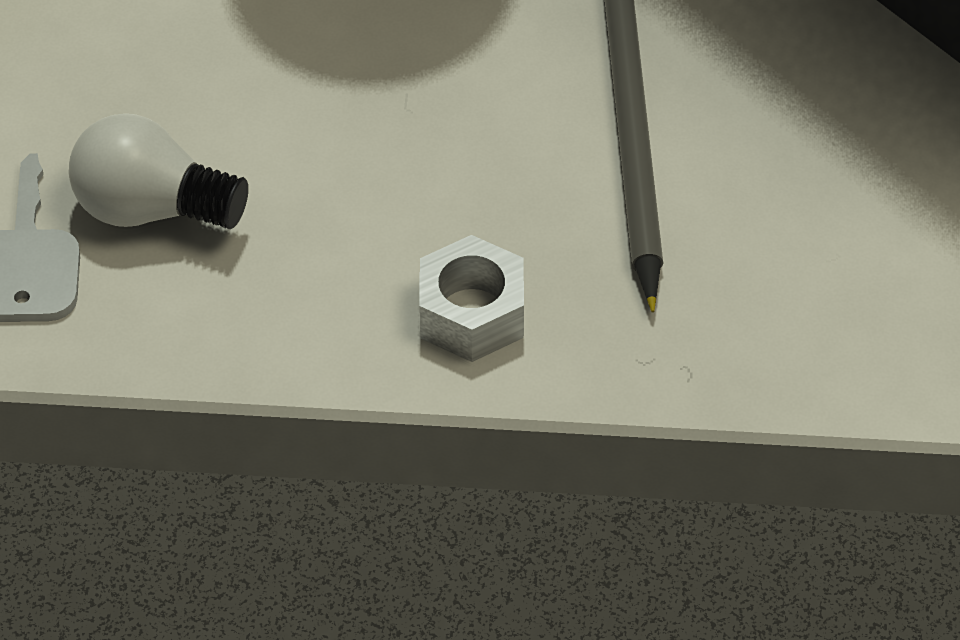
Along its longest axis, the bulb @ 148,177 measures 4 cm.
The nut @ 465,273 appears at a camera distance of 82 cm.
